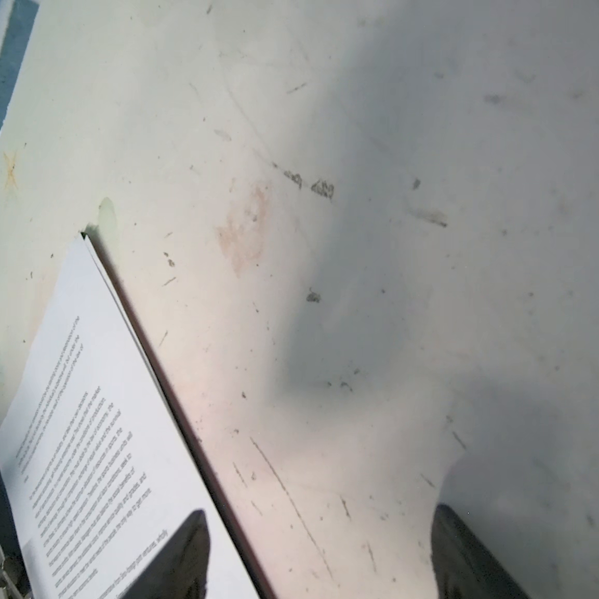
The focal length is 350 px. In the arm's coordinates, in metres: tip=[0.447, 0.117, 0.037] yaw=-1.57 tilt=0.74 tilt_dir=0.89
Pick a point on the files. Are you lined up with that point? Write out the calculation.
Files: at (78, 431)
Where the gripper would land if lowered vertically: (346, 493)
Error right in the image ~ -0.175 m
Error up in the image ~ -0.010 m, ignoring height (the point only appears above the landing spot because of the viewpoint)
Image right, in the arm's axes = (cos(yaw), sin(yaw)) = (cos(-1.57), sin(-1.57)) = (0.001, -1.000)
Image up, in the arm's axes = (-sin(yaw), cos(yaw)) = (1.000, 0.001)
Move = error right * image right + error up * image up = -0.175 * (0.001, -1.000) + (-0.010) * (1.000, 0.001) = (-0.010, 0.175) m
Goal = tip + move = (0.447, 0.117) + (-0.010, 0.175) = (0.437, 0.292) m
Length of the move = sqrt((-0.010)**2 + 0.175**2) = 0.175 m
Lined up (within 0.02 m)? 0.175 >= 0.02, so no
